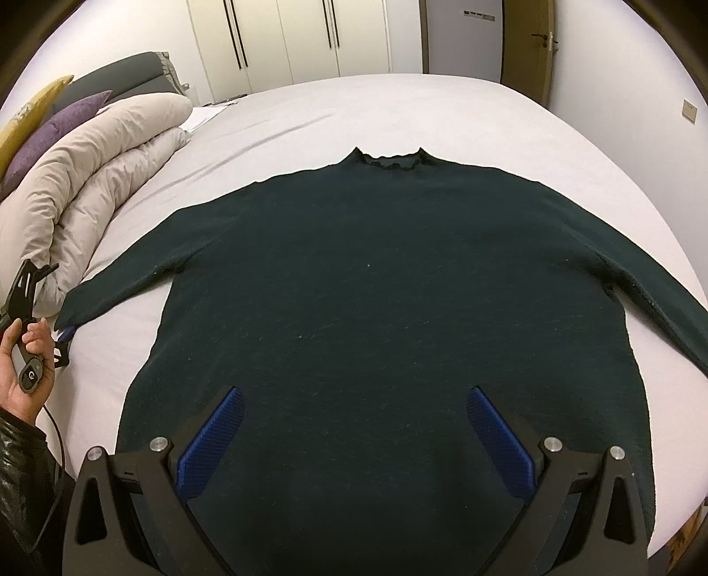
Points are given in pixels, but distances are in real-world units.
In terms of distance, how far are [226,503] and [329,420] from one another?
0.311ft

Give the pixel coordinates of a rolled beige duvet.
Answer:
(93, 195)

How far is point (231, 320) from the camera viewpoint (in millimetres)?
217

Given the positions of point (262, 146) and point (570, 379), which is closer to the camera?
point (570, 379)

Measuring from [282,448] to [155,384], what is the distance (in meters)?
0.141

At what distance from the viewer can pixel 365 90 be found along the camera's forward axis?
0.703m

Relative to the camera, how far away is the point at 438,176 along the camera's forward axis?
11.34 inches

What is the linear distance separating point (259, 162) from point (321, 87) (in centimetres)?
80.0

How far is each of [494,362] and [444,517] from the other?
106 millimetres

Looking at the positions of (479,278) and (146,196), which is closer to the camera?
(479,278)

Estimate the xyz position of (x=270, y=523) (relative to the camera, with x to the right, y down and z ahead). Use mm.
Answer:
(-51, 131, 120)

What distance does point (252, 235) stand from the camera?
27.4 centimetres

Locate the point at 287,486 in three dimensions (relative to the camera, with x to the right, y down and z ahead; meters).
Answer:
(-0.041, 0.109, 0.135)

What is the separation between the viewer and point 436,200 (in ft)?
0.833

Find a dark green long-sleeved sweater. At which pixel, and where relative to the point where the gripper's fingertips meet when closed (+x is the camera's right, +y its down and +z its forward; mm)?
(390,310), offset (25, -33, 72)

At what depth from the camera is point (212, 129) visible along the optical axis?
2.394ft

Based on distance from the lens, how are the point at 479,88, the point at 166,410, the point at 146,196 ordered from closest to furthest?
the point at 166,410 < the point at 146,196 < the point at 479,88

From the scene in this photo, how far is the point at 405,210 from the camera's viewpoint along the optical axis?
0.824 ft

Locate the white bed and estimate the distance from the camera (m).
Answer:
[443,115], 0.469 m

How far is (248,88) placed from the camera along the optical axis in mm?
1711
